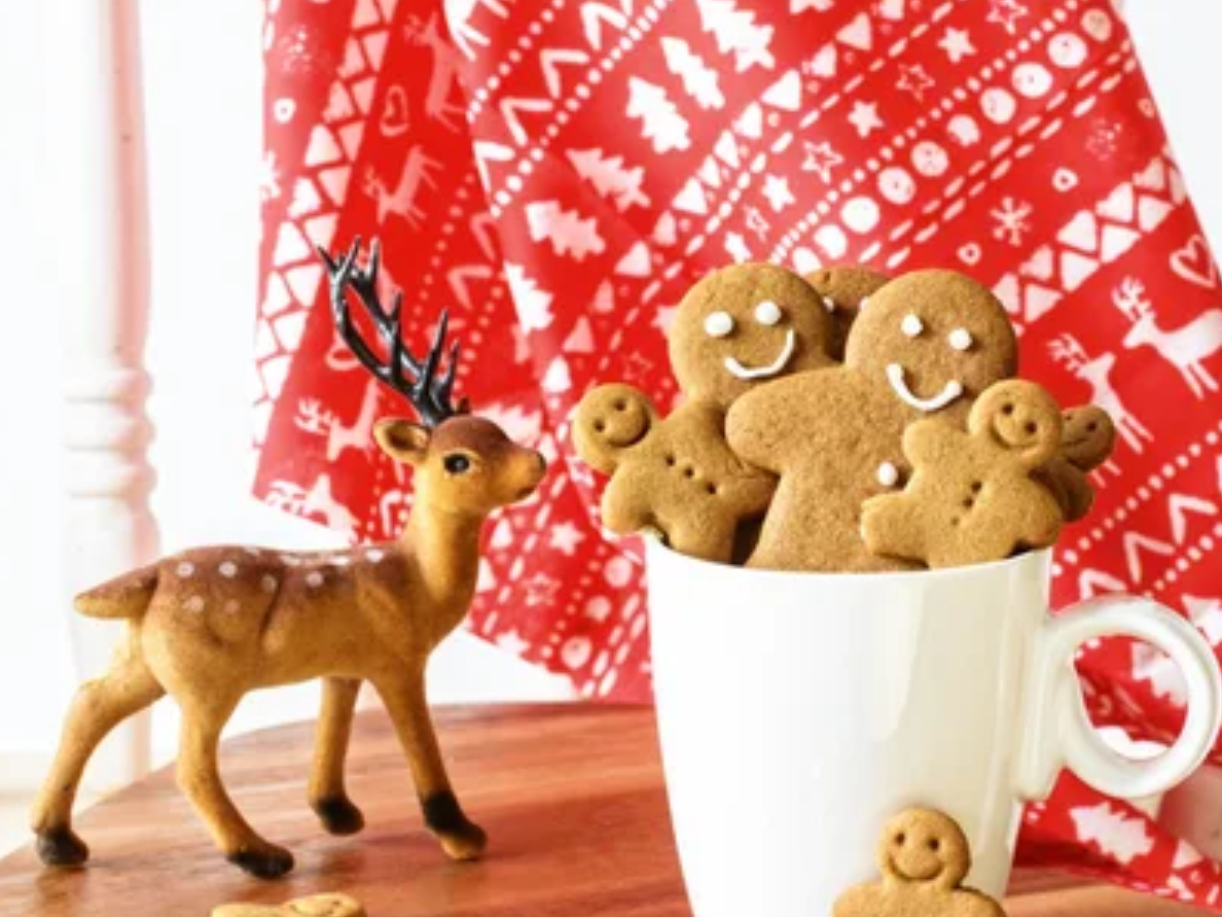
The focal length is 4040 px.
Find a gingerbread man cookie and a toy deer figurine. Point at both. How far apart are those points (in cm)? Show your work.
Gingerbread man cookie: at (868, 415), depth ≈ 73.2 cm
Toy deer figurine: at (307, 615), depth ≈ 78.6 cm
Offset across the image ≈ 11.4 cm
Depth offset = 78.6 - 73.2 = 5.4 cm
Straight-line distance = √(offset across the image² + depth offset²) = √(11.4² + 5.4²) = 12.6 cm
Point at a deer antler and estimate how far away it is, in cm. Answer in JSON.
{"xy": [387, 325], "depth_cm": 80.7}
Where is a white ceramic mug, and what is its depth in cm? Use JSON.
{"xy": [871, 739], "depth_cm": 70.8}
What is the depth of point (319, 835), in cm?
82.5
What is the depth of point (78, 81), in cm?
96.4
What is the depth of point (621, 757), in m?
0.880
